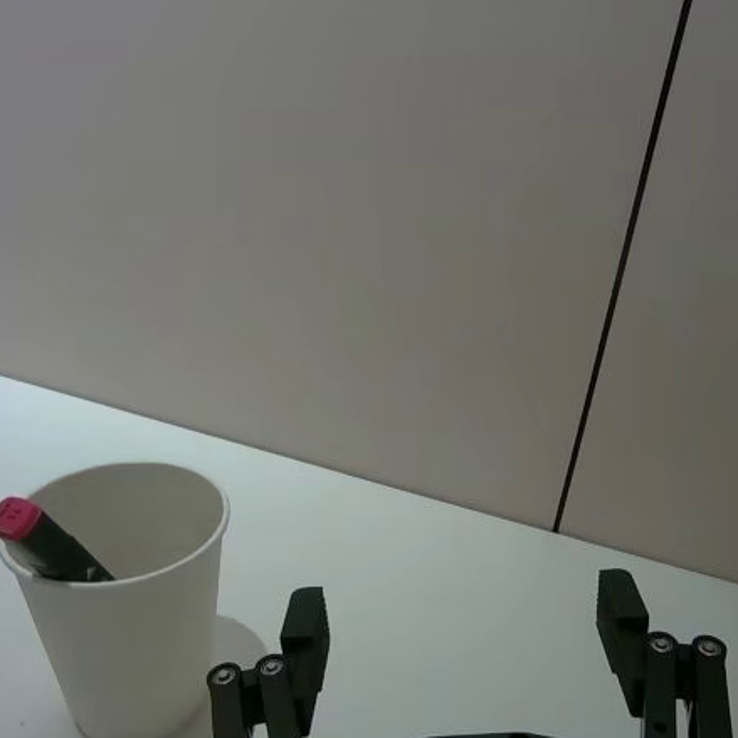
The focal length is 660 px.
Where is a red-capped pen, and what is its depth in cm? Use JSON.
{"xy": [39, 535], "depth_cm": 28.0}
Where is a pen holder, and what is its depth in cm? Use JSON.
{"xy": [123, 622], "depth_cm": 31.6}
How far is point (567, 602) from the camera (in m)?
0.515
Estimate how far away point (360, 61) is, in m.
0.467
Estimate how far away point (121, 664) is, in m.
0.331
